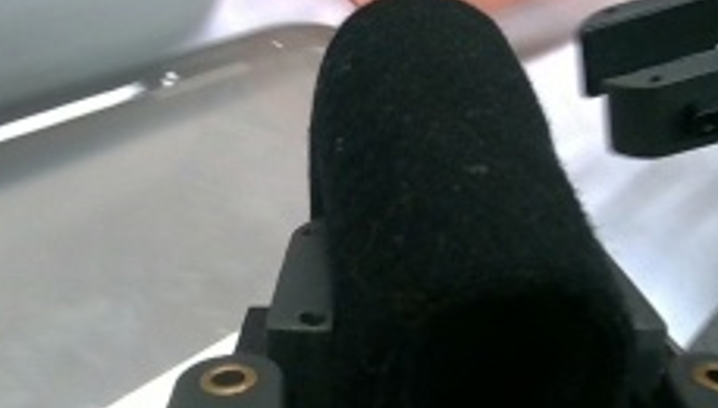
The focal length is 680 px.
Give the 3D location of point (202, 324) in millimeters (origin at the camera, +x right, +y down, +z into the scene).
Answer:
(-38, 29, 165)

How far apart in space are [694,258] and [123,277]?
19.5 cm

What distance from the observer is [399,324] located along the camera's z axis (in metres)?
0.064

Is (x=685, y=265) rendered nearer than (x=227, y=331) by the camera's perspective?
No

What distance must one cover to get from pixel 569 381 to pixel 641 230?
0.192 metres

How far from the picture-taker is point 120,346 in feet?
0.509

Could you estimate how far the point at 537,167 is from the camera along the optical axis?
0.073m

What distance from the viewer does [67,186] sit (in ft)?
0.576

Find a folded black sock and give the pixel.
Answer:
[456, 265]

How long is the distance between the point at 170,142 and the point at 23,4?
0.170 feet

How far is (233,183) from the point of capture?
19.4 cm

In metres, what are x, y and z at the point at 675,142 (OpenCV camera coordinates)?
(0.081, -0.016, 0.174)

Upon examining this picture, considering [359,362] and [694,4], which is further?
[694,4]

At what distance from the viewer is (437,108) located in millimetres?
78

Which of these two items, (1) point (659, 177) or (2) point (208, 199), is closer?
(2) point (208, 199)

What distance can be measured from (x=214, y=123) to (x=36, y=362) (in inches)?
3.41

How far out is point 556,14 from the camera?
316 millimetres

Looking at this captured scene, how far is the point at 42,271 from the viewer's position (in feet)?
0.523
